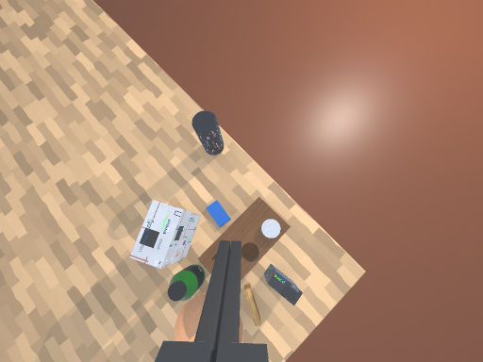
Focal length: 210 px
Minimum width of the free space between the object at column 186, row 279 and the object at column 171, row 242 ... 2.0 cm
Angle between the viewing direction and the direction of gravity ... 13°
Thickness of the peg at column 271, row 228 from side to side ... 3.8 cm
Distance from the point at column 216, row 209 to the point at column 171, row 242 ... 16.2 cm
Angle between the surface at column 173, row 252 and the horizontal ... 90°
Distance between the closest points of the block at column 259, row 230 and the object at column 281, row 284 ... 3.3 cm
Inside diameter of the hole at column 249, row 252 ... 3.8 cm
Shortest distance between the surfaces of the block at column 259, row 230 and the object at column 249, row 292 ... 2.2 cm
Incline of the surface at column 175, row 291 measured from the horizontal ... 0°
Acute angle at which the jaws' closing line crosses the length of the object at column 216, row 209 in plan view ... 51°
